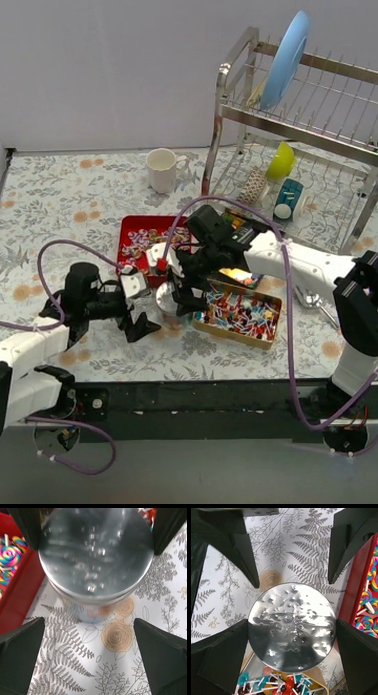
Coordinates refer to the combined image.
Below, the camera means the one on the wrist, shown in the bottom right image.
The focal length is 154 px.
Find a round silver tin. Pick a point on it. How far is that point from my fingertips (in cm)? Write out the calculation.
Where the fingertips would meet: pixel (293, 622), depth ≈ 14.9 cm
Round silver tin: pixel (292, 625), depth ≈ 14.0 cm
Ahead = object depth - fingertip depth = 14.0 - 14.9 = -0.9 cm
Right of the fingertips ≈ 0.0 cm
Down from the fingertips ≈ 0.1 cm
Straight-line distance = √(ahead² + right² + down²) = √((-0.9)² + 0.0² + 0.1²) = 0.9 cm
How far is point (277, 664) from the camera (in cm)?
13.6
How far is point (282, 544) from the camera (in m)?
0.244
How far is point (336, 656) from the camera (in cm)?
24.4
